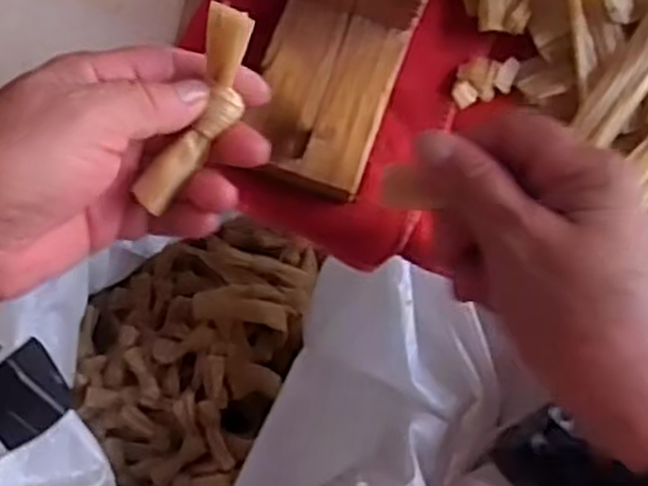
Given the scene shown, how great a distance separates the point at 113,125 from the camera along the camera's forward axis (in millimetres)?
273

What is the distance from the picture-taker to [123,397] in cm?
61.3

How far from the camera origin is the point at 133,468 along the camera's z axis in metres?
0.61

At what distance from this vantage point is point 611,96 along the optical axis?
0.38 meters

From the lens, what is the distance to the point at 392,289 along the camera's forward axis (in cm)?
51.2

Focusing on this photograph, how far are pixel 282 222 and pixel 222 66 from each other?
9.0cm

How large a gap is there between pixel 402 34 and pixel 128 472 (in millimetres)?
393

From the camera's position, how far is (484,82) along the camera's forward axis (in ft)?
1.29

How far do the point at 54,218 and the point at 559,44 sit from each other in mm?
249

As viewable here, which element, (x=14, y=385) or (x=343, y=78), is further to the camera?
(x=343, y=78)

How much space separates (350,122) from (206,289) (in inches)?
13.41

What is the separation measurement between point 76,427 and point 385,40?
246 millimetres

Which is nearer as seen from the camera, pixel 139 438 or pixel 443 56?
pixel 443 56

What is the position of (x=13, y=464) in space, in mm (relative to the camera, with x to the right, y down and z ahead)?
(-154, 110, 401)

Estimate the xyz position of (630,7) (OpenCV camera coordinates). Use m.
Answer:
(0.138, -0.107, 0.388)

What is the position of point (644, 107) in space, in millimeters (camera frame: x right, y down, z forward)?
(143, -62, 388)

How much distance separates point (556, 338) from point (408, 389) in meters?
0.24

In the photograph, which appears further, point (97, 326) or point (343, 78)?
point (97, 326)

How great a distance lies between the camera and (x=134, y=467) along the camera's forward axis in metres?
0.61

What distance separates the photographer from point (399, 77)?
39.7cm

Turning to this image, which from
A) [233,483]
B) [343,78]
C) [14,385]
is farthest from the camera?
[233,483]

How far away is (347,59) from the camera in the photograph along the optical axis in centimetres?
38.0

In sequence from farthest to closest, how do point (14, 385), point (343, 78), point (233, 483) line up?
point (233, 483) → point (343, 78) → point (14, 385)
